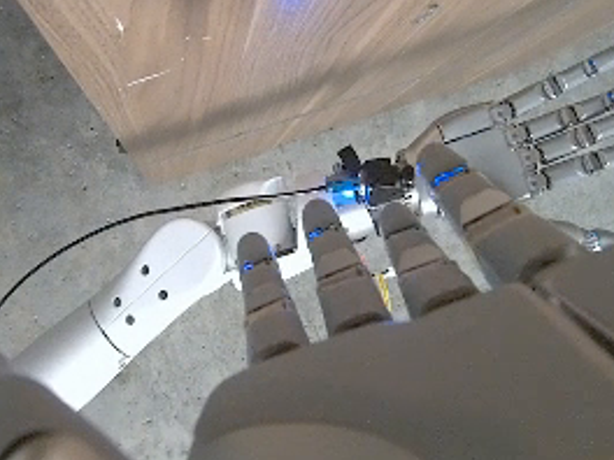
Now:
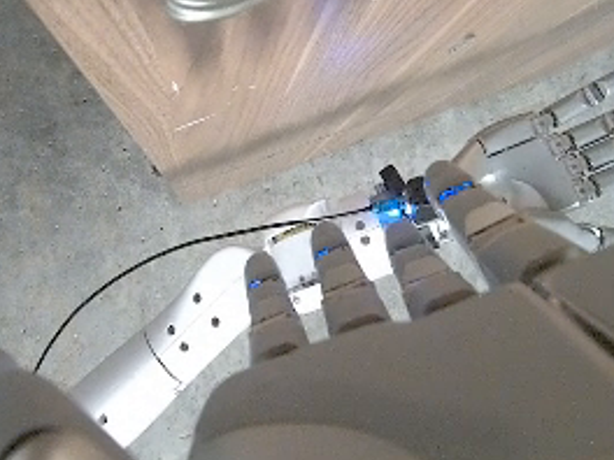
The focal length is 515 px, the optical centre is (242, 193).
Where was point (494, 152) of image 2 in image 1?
[451, 139]
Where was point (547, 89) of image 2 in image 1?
[515, 84]
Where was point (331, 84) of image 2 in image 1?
[292, 49]
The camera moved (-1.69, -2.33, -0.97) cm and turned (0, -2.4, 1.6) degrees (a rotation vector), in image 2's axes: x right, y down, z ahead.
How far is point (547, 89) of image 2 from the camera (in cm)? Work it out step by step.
Match in image 1: (515, 84)
Lens distortion: small, but non-square pixels can throw off triangulation
Depth: about 93.7 cm
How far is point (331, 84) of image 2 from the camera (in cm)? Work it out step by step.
Match in image 1: (292, 49)
Lens distortion: small, but non-square pixels can throw off triangulation
Depth: about 38.4 cm
